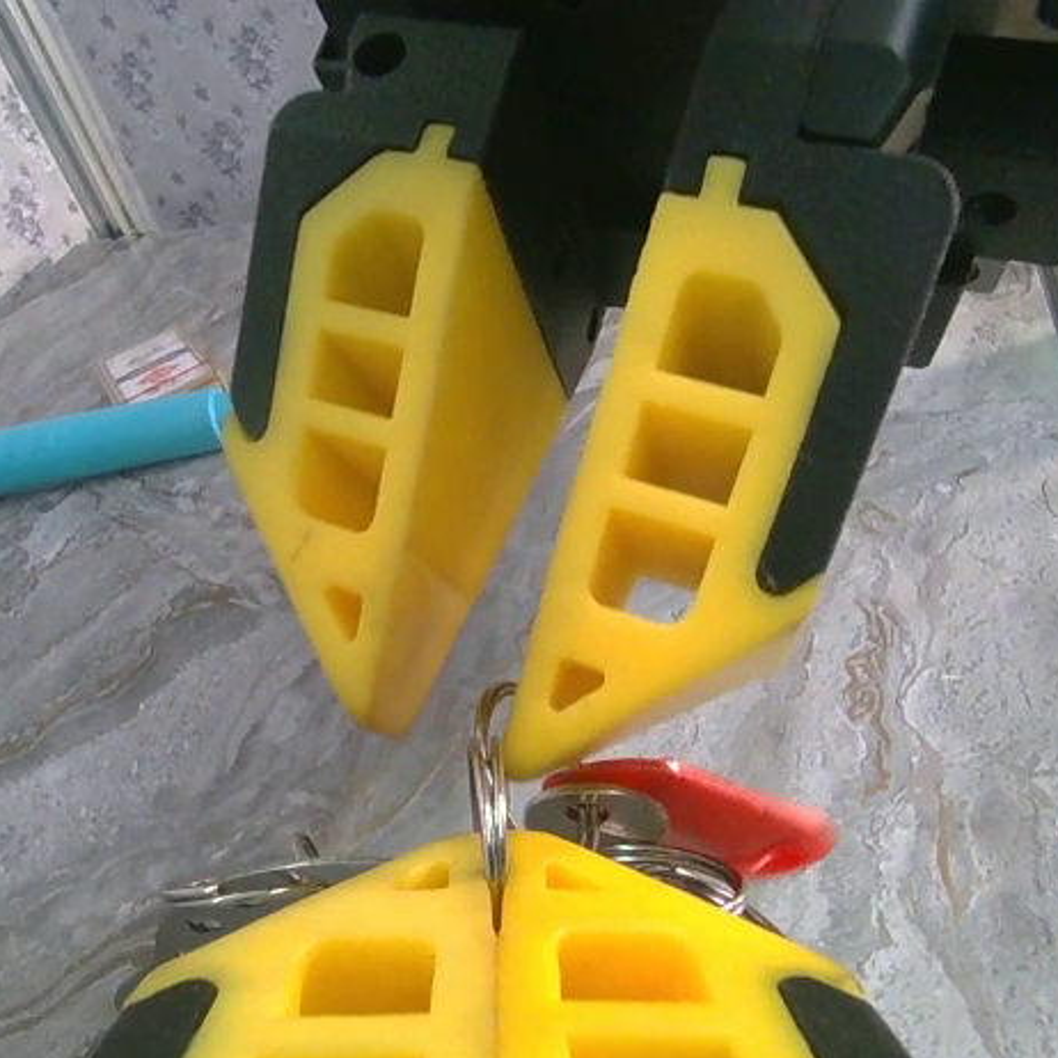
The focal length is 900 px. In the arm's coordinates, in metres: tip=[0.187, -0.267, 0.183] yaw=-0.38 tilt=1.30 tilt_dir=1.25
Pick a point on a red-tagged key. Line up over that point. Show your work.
Red-tagged key: pixel (729, 823)
Where the gripper would land: (491, 889)
Error right in the image ≈ 0.027 m
Error up in the image ≈ 0.022 m
Image right, in the arm's axes = (cos(yaw), sin(yaw)) = (cos(-0.38), sin(-0.38)) = (0.929, -0.371)
Image up, in the arm's axes = (-sin(yaw), cos(yaw)) = (0.371, 0.929)
Move = error right * image right + error up * image up = 0.027 * (0.929, -0.371) + 0.022 * (0.371, 0.929) = (0.033, 0.010) m
New position = tip + move = (0.187, -0.267) + (0.033, 0.010) = (0.220, -0.257) m
Length of the move = sqrt(0.033^2 + 0.010^2) = 0.034 m
Already lined up (within 0.02 m)? 0.034 >= 0.02, so no
